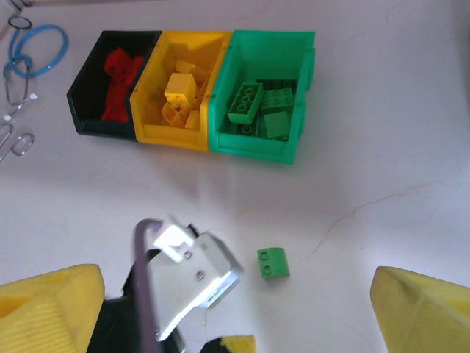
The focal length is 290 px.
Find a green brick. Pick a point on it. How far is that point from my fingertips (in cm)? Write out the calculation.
Where the fingertips would meet: at (237, 279), depth ≈ 9.4 cm
Green brick: at (272, 257), depth ≈ 33.3 cm
Forward = object depth - fingertip depth = 33.3 - 9.4 = 23.9 cm
Right of the fingertips ≈ 4.3 cm
Down from the fingertips ≈ 6.0 cm
Distance = sqrt(forward^2 + right^2 + down^2) = sqrt(23.9^2 + 4.3^2 + 6.0^2) = 25.0 cm
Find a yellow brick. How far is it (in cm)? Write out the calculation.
Location: (180, 91)
Opposite edges: (179, 107), (181, 73)
Span in pixels = sqrt((181 - 179)^2 + (107 - 73)^2) = 34 px
Real span ≈ 4.8 cm
Depth = focal length * real span / span in pixels = 290 * 4.8 / 34 = 40.9 cm
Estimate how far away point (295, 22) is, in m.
0.52
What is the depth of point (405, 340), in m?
0.08
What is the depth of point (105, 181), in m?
0.47
